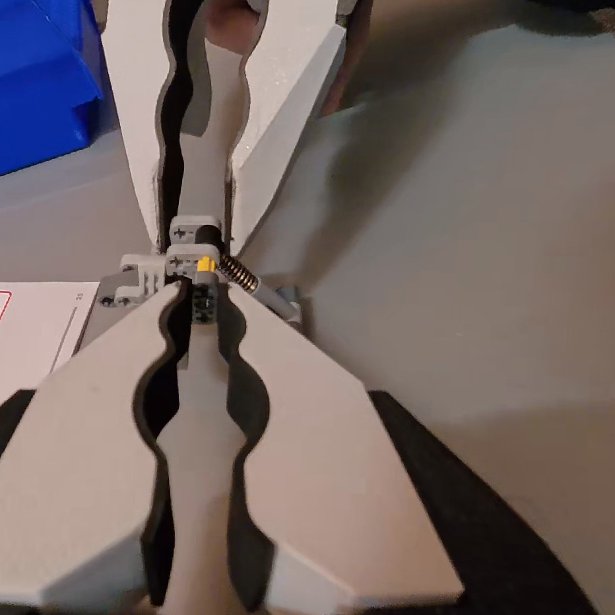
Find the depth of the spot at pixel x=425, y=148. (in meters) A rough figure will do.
The depth of the spot at pixel x=425, y=148 is 0.24 m.
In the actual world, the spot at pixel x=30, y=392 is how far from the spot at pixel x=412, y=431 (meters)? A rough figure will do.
From the spot at pixel x=30, y=392 to the spot at pixel x=412, y=431 it is 0.07 m.
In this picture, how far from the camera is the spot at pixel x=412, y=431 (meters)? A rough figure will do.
In this image, the depth of the spot at pixel x=412, y=431 is roughly 0.09 m.
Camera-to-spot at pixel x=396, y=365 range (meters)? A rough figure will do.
The range from the camera to the spot at pixel x=396, y=365 is 0.19 m.
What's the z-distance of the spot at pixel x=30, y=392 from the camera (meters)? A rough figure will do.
Along the camera's viewing axis, the spot at pixel x=30, y=392 is 0.09 m out.
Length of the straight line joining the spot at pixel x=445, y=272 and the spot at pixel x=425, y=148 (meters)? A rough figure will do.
Between the spot at pixel x=445, y=272 and the spot at pixel x=425, y=148, the distance is 0.06 m.
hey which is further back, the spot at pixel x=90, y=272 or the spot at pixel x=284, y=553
Checking the spot at pixel x=90, y=272 against the spot at pixel x=284, y=553, the farther from the camera turns out to be the spot at pixel x=90, y=272.
